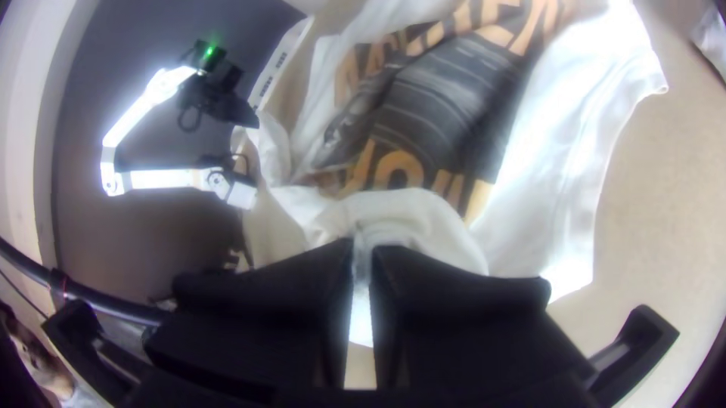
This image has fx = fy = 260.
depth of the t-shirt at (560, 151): 0.157 m
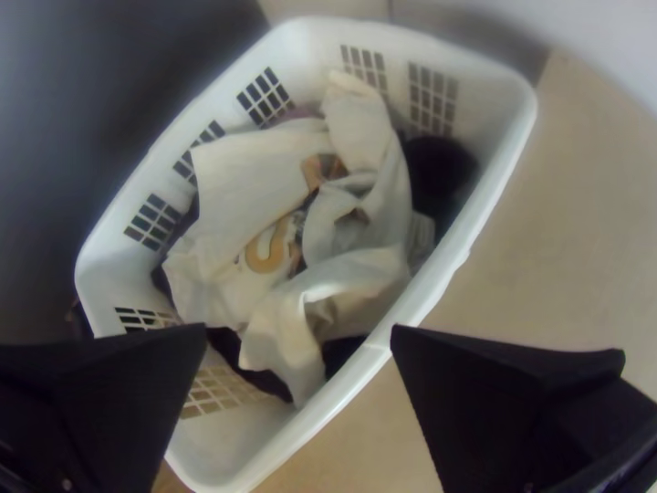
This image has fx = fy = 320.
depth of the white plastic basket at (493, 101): 0.315 m
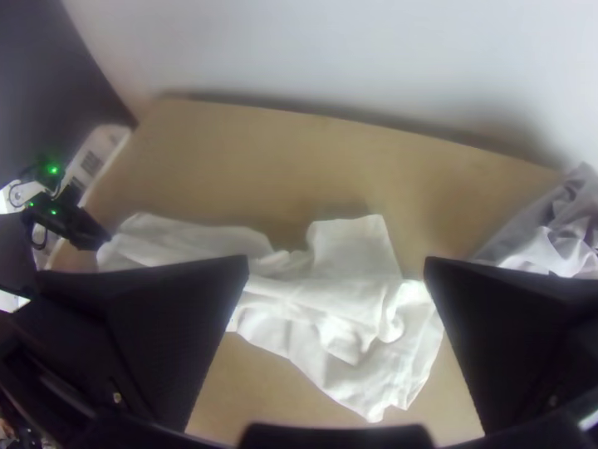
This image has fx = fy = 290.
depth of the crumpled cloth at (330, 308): 0.313 m
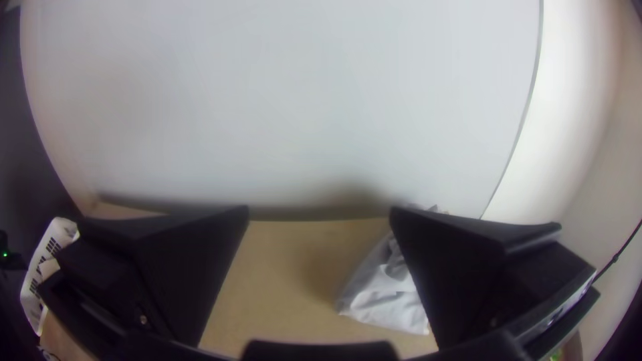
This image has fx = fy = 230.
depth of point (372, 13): 0.393 m
